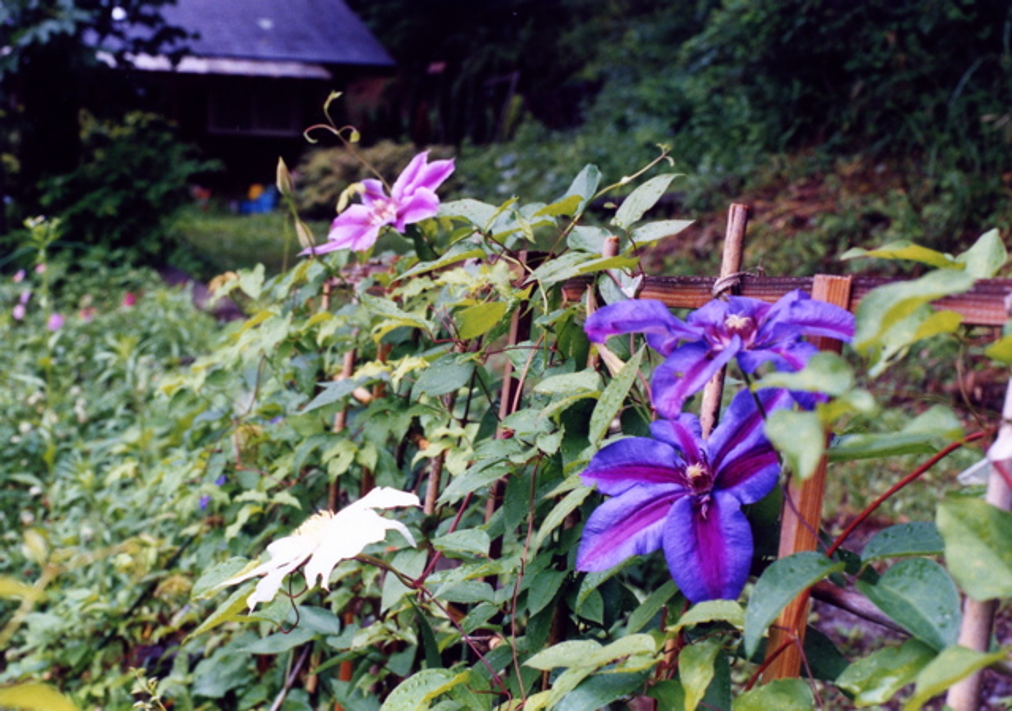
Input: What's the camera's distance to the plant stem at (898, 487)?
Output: Maybe 67 cm.
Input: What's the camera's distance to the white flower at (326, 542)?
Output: Maybe 79 cm.
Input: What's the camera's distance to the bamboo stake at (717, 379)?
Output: Maybe 76 cm.
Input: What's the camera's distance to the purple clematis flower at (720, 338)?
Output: Maybe 69 cm.
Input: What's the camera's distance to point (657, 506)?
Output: Maybe 73 cm.
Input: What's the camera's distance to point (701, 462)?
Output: Maybe 73 cm.
